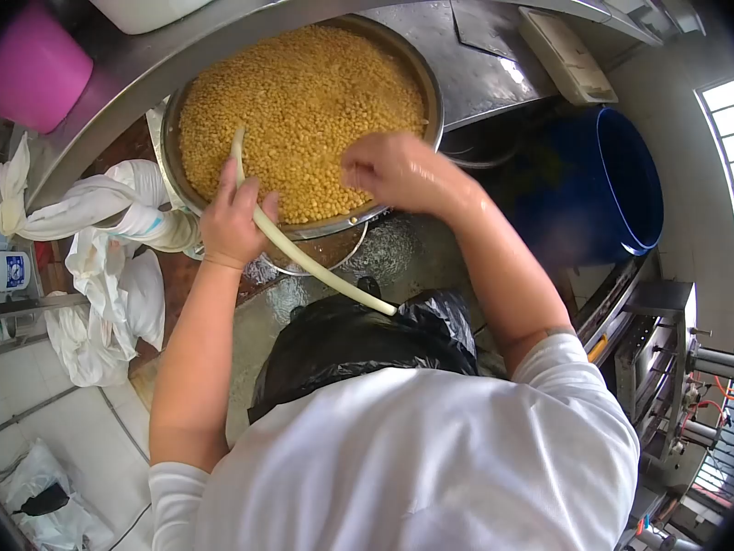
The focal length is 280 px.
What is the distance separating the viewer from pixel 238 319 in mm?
1340

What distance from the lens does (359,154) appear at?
29.3 centimetres

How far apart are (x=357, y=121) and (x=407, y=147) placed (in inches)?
7.81

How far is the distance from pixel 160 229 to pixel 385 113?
0.413 metres

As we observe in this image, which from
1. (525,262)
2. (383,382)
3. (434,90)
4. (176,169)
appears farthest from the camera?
(434,90)

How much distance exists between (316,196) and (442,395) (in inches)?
12.55

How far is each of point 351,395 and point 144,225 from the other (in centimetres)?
36.5

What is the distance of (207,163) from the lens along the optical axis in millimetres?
386

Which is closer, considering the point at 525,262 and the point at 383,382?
the point at 383,382

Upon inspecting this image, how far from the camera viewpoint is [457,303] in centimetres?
63.2

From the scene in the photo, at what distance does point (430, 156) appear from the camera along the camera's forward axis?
270 mm

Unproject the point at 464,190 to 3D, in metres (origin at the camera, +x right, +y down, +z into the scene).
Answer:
(0.103, -0.089, 0.277)

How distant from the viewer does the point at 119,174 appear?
82.1 cm

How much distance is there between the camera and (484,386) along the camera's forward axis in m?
0.224

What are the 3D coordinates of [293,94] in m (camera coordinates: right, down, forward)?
(-0.124, -0.310, 0.398)

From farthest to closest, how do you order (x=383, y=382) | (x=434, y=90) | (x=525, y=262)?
(x=434, y=90) > (x=525, y=262) > (x=383, y=382)

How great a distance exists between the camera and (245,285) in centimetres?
120.8

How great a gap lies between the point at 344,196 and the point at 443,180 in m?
0.176

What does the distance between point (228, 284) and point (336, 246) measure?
56.1 centimetres

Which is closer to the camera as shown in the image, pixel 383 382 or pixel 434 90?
pixel 383 382

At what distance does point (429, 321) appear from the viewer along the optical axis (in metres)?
0.487

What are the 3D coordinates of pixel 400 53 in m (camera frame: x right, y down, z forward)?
(0.066, -0.429, 0.419)
